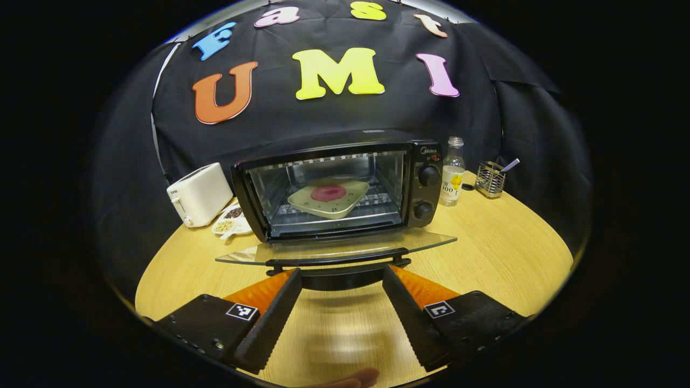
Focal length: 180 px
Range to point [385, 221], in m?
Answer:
0.291 m
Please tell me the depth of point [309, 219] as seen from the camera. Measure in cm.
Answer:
30.9 cm
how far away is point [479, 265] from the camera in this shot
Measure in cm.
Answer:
19.3 cm
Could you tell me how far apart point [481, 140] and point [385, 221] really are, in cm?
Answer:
80.0 cm
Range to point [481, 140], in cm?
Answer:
61.3 cm
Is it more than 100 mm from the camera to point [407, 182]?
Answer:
Yes
